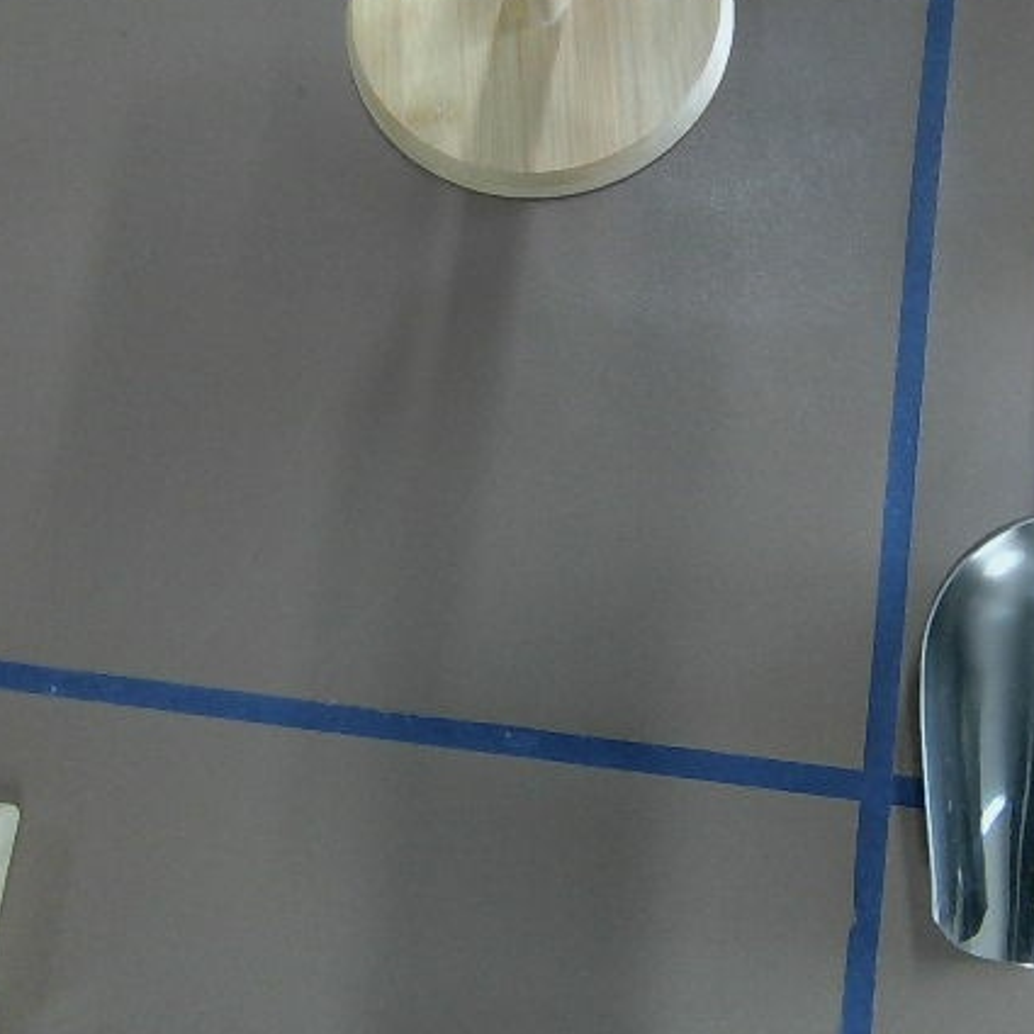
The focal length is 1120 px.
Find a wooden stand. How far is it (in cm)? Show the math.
Pixel: (538, 30)
Endpoints: (351, 41), (728, 41)
Span in the image = 728 - 351 = 377 px
Real span ≈ 14.6 cm
Depth = focal length · real span / span in the image = 1120 · 14.6 / 377 = 43.4 cm
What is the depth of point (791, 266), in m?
0.421
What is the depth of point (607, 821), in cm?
38.1
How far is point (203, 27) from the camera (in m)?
0.452
